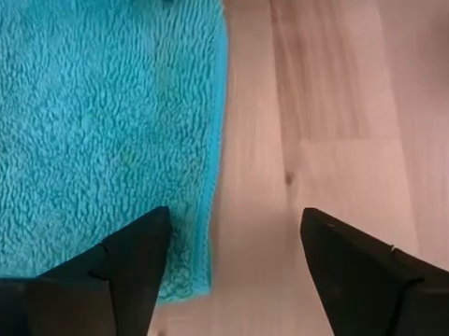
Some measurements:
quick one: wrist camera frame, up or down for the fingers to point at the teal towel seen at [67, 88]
up
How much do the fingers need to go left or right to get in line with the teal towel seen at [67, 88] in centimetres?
6.8 left
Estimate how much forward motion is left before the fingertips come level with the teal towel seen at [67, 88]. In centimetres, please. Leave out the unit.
3.0
